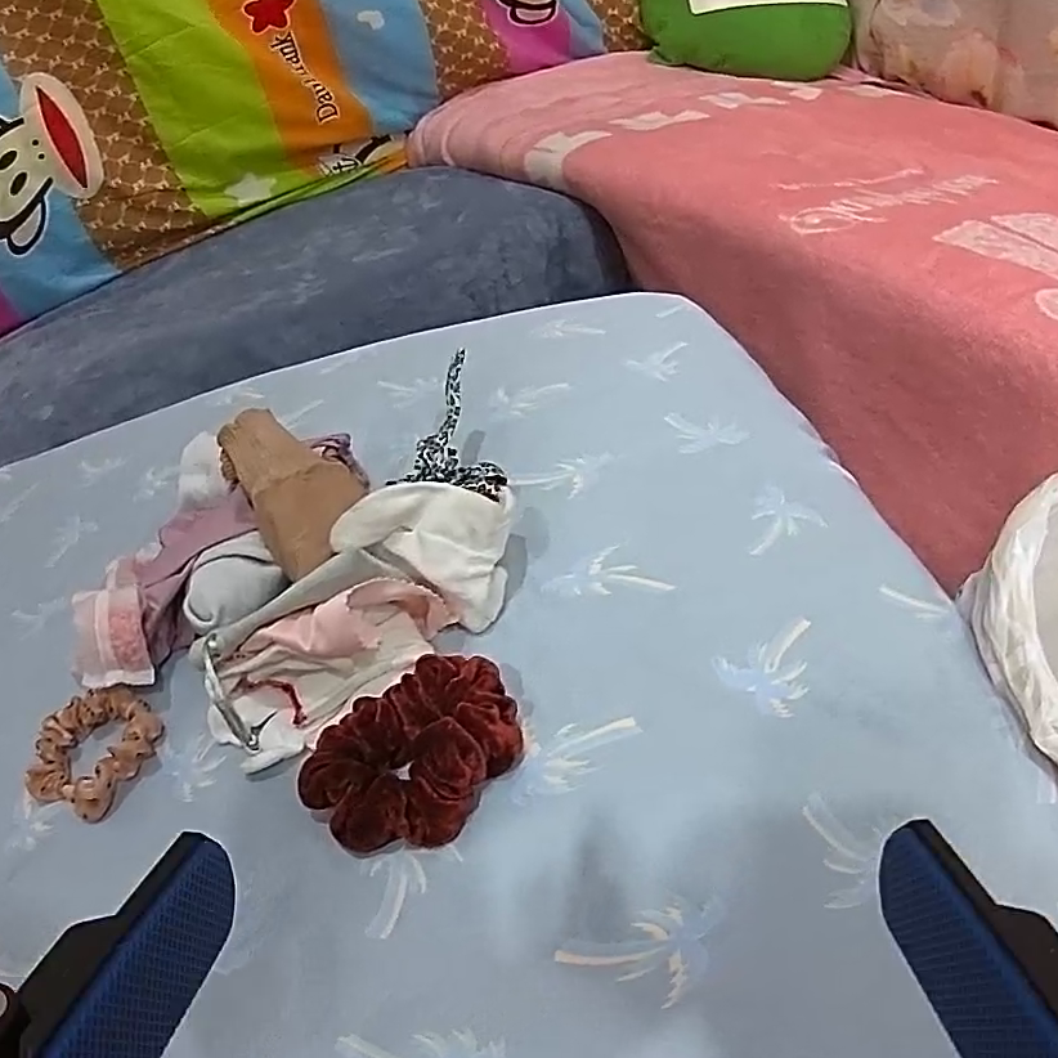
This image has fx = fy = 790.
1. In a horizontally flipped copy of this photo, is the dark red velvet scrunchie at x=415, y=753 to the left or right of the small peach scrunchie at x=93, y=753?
left
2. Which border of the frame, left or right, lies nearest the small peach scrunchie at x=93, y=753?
left
